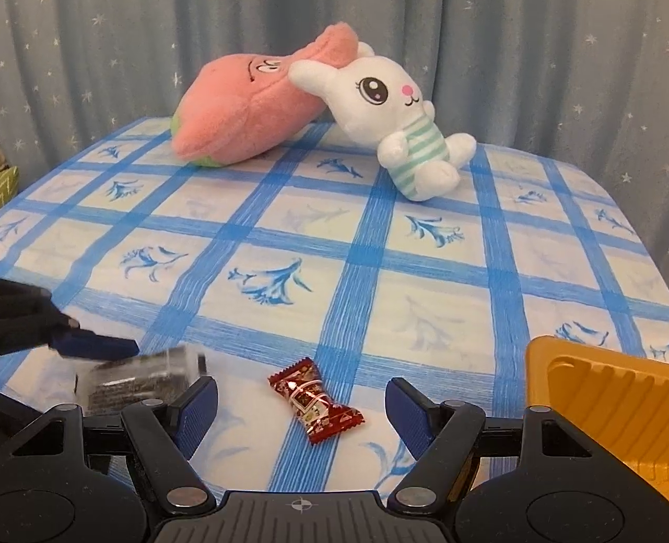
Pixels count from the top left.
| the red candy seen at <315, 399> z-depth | 20 cm |
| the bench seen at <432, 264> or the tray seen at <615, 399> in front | the tray |
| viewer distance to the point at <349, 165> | 45 cm |
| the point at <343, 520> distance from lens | 5 cm |
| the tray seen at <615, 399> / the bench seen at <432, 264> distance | 18 cm |
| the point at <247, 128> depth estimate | 38 cm |
